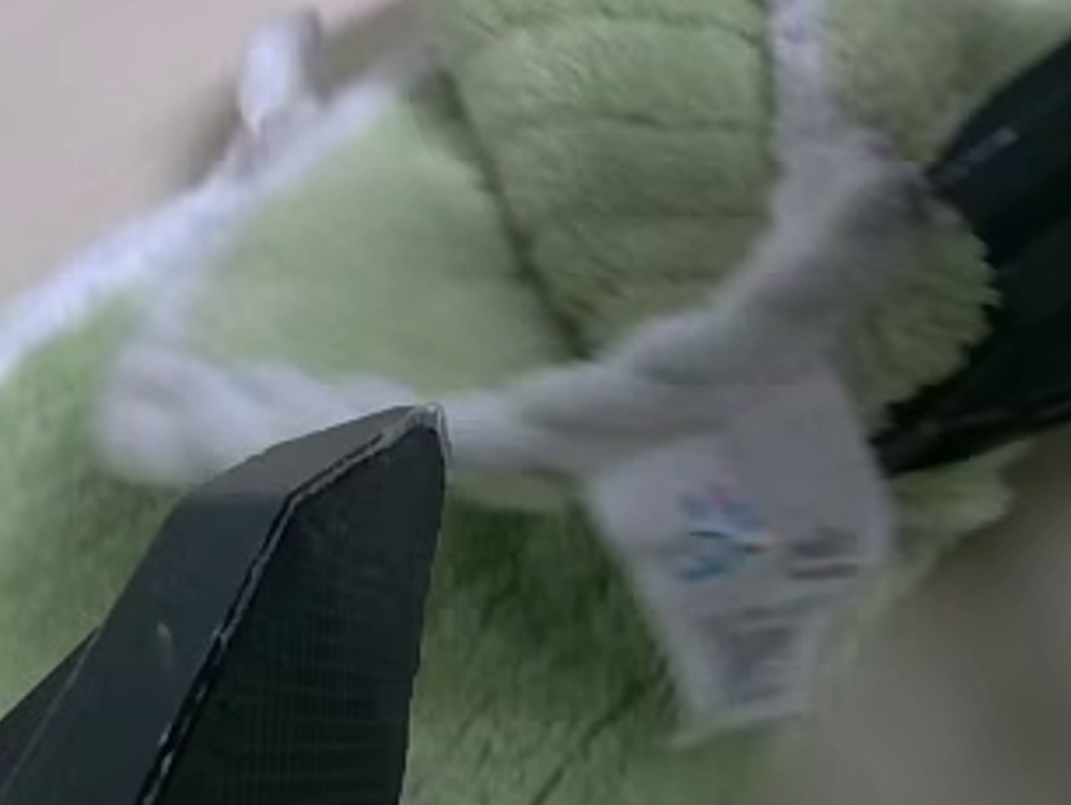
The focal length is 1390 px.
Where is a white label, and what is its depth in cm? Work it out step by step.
Pixel: (750, 530)
Opposite edges: (711, 435), (818, 675)
Span in pixels = sqrt((818 - 711)^2 + (675 - 435)^2) = 263 px
True span ≈ 2.5 cm
Depth = focal length * true span / span in pixels = 1390 * 2.5 / 263 = 13.2 cm
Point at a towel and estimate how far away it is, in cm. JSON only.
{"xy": [694, 40], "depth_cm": 15.7}
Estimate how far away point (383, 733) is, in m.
0.090
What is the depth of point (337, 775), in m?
0.080
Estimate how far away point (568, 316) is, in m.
0.155
